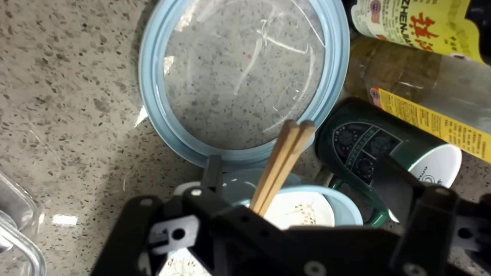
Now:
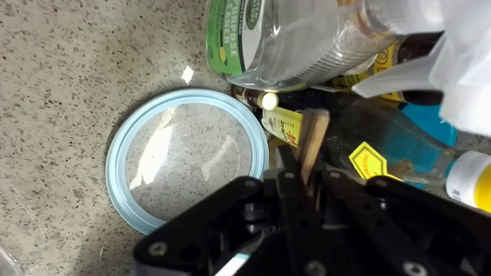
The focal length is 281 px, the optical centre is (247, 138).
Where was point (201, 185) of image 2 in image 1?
[258, 102]
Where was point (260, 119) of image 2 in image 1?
[349, 8]
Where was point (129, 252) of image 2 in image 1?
[169, 184]
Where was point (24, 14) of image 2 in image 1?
out of view
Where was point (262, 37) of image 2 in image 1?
out of view
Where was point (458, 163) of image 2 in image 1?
out of view
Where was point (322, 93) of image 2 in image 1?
out of view
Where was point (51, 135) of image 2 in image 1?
[54, 10]
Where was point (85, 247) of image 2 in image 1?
[114, 177]
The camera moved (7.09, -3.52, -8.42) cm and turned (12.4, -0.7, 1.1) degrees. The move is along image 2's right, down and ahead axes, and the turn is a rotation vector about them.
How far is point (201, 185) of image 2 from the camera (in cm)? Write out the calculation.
In image 1: (258, 102)
Lens distortion: small
Without the rotation = (258, 102) rotated by (-12.4, 0.7, -1.1) degrees = (261, 163)
Parallax in x = 261 - 201 = 60 px
Pixels from centre = 261 - 247 = 14 px
Depth = (focal length · move right - pixels from centre · move ahead) / parallax = (281 · 7.09 - 14 · (-8.42)) / 60 = (1992.29 - (-117.88)) / 60 = 2110.17 / 60 = 35.2 cm
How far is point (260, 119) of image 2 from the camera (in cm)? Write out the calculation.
In image 1: (349, 8)
Lens distortion: small
Without the rotation = (349, 8) rotated by (-12.4, 0.7, -1.1) degrees = (344, 74)
Parallax in x = 344 - 260 = 84 px
Pixels from centre = 344 - 247 = 97 px
Depth = (focal length · move right - pixels from centre · move ahead) / parallax = (281 · 7.09 - 97 · (-8.42)) / 84 = (1992.29 - (-816.74)) / 84 = 2809.03 / 84 = 33.4 cm
